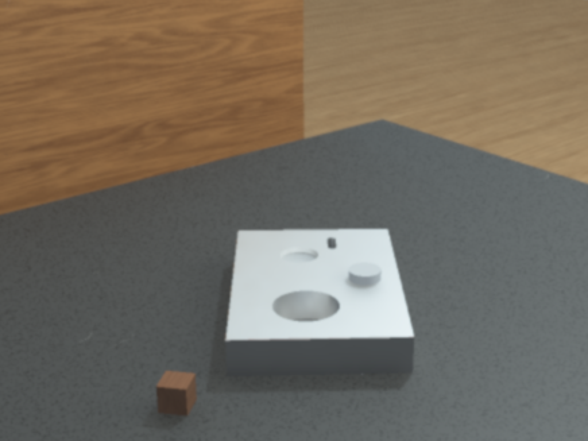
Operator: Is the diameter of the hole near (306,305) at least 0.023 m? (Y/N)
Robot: Y
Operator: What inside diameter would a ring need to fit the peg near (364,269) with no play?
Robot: about 0.025 m
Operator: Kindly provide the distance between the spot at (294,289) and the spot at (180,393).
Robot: about 0.140 m
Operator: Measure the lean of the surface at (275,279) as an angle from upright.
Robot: about 90°
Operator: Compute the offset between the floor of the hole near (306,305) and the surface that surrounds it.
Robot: about 0.023 m
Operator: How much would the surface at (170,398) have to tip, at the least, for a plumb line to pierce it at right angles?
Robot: about 90°
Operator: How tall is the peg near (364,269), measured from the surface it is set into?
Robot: about 0.007 m
